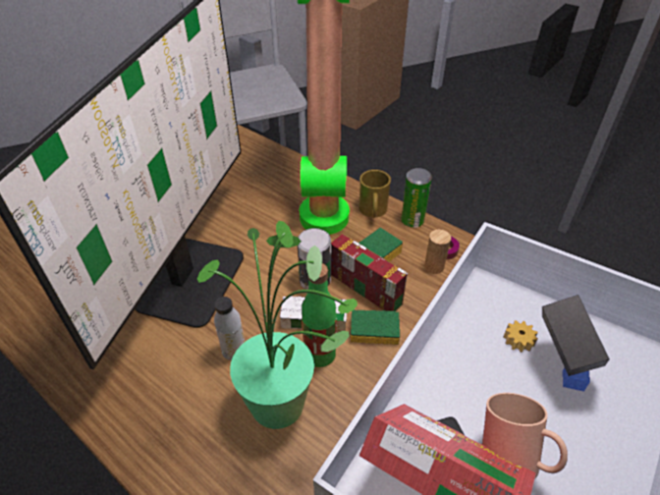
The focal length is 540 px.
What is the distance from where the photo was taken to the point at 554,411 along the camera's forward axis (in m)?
0.923

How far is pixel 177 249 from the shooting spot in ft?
3.433

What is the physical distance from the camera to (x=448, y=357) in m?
0.994

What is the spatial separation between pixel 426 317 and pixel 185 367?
0.445 m

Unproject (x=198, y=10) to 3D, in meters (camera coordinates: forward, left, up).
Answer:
(0.928, 0.230, 0.416)

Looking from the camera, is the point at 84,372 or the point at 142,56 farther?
the point at 84,372

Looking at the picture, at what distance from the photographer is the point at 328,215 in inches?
47.62

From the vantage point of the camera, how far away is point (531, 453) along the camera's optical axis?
0.787m

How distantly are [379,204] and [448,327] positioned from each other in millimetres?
337

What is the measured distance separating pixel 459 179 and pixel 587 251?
26.06 inches

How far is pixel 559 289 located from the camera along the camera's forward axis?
106.8 centimetres

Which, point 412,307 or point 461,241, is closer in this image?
point 412,307

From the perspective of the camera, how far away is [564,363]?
91.8 cm

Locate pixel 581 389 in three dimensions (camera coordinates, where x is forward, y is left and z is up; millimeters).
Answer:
(944, -424, -240)

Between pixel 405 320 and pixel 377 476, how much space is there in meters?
0.311

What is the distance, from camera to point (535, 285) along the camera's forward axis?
1.094 m
